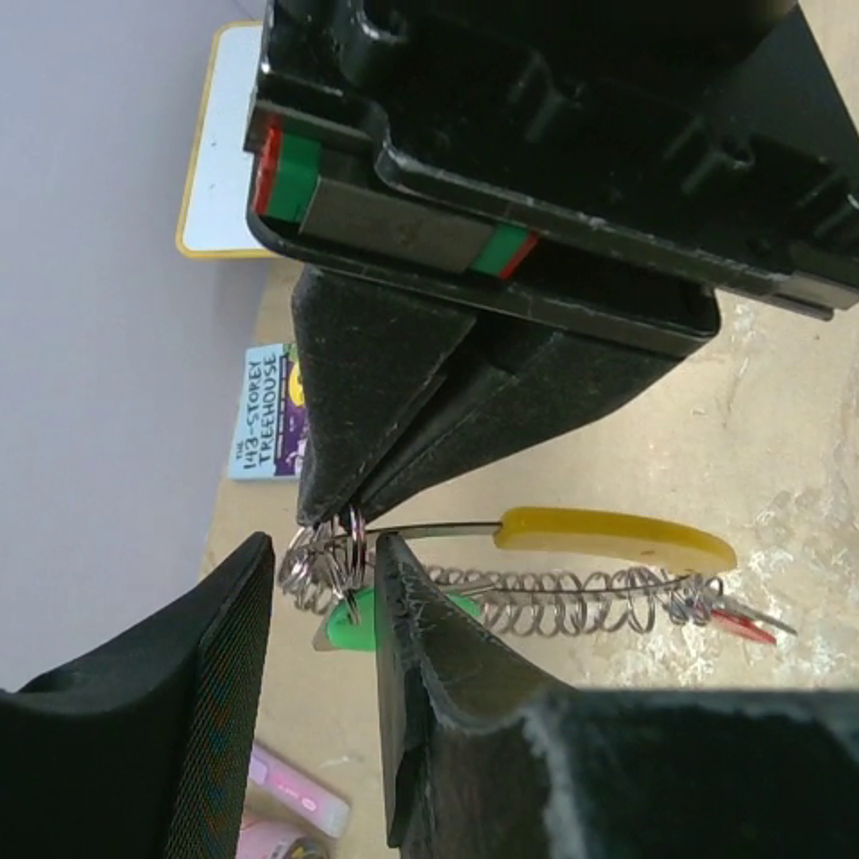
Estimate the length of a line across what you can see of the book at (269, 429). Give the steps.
Physical size ~ 12.9 cm
Opposite edges: (263, 479), (282, 344)
Apparent size = sqrt((282 - 263)**2 + (479 - 344)**2) = 136 px
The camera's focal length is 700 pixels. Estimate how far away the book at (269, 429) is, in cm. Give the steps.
Distance from the camera = focal length * physical size / apparent size = 700 * 12.9 / 136 = 66.4 cm
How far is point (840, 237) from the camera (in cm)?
8.3
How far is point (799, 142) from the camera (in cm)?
7.9
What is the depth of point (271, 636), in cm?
58.1
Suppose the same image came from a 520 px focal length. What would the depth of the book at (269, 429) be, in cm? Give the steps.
Distance from the camera = focal length * physical size / apparent size = 520 * 12.9 / 136 = 49.3 cm
